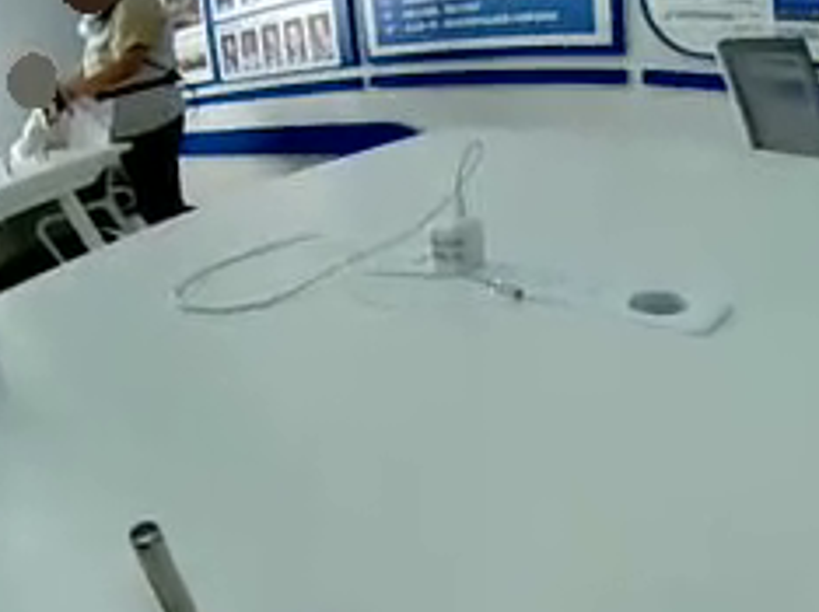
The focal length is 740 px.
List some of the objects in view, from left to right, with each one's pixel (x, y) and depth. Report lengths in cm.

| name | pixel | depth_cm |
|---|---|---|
| gray chair | [113, 211] | 216.4 |
| white power adapter | [456, 246] | 55.1 |

